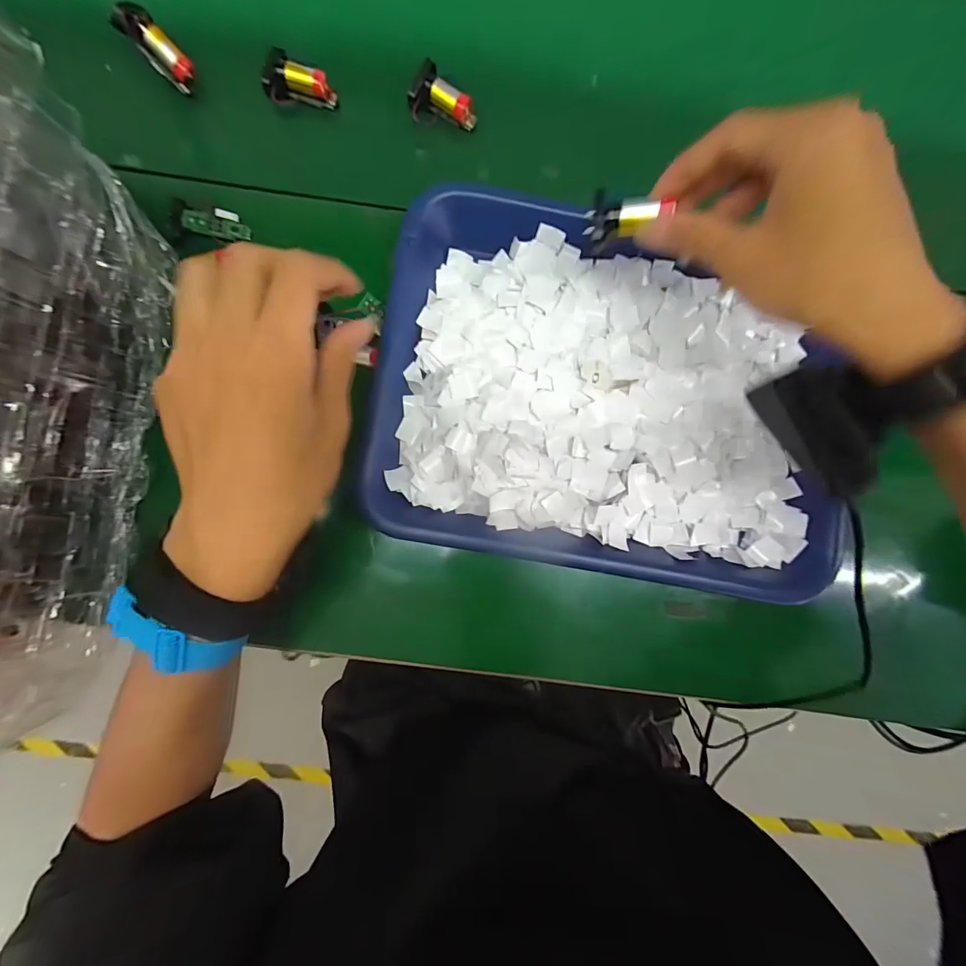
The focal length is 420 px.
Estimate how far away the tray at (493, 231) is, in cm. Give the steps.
Edge pixels: (366, 430), (846, 513)
Actual size ≈ 35.0 cm
Apparent size = √((846 - 366)² + (513 - 430)²) = 487 px
Depth = focal length × actual size / apparent size = 420 × 35.0 / 487 = 30.2 cm
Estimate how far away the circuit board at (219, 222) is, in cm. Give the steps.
Edge pixels: (179, 214), (251, 232)
Actual size ≈ 5.5 cm
Apparent size = √((251 - 179)² + (232 - 214)²) = 74 px
Depth = focal length × actual size / apparent size = 420 × 5.5 / 74 = 31.2 cm
